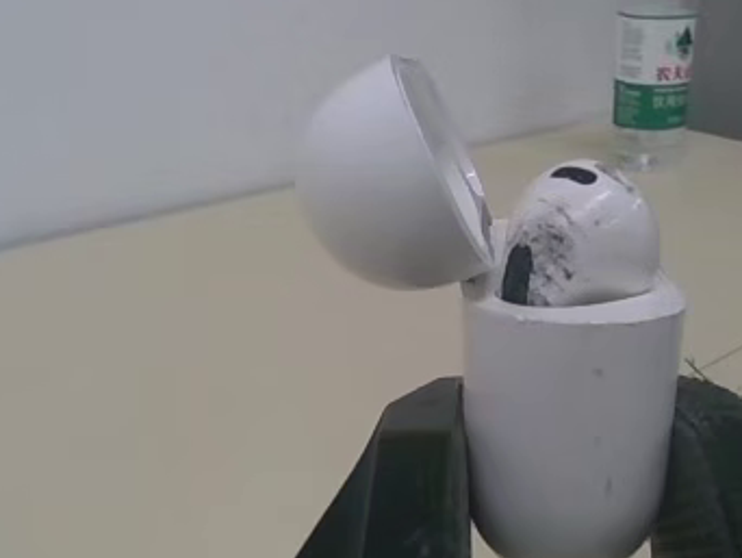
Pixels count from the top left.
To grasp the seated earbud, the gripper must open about 1.4cm.
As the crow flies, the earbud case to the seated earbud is 1.7cm.
